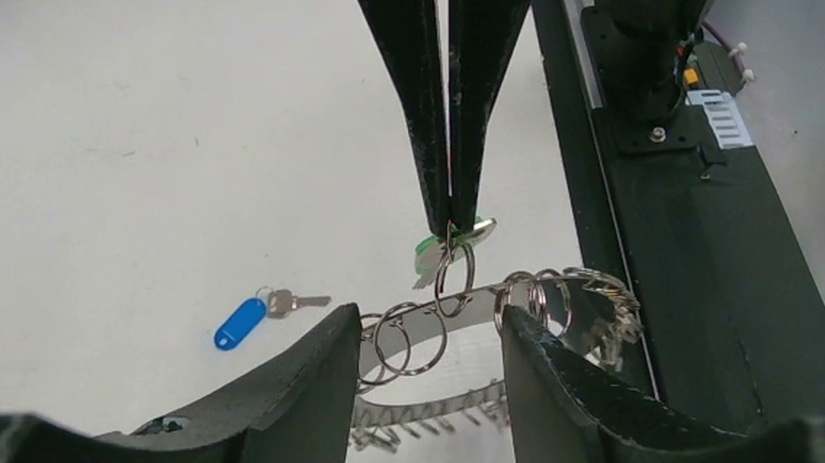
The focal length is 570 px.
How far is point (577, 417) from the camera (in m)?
0.08
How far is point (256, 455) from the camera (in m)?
0.07
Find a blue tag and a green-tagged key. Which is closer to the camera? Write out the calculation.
Blue tag: pixel (249, 315), depth: about 44.8 cm
Green-tagged key: pixel (429, 251), depth: about 15.7 cm
Compare the depths: 15.7 < 44.8
Closer to the camera: green-tagged key
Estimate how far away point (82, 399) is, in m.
0.43
